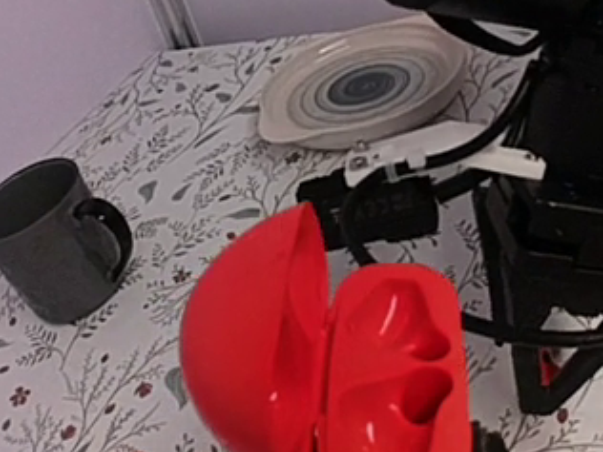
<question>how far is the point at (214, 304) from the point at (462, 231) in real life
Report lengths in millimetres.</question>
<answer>327 millimetres.</answer>
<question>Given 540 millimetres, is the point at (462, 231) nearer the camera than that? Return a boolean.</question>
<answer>True</answer>
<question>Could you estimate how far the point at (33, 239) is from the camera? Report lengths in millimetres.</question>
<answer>396 millimetres.</answer>
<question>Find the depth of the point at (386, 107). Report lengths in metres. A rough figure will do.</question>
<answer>0.52 metres.</answer>
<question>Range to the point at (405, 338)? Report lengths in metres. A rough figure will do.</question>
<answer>0.10 metres.</answer>
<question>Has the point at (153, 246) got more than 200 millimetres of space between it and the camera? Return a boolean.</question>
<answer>True</answer>
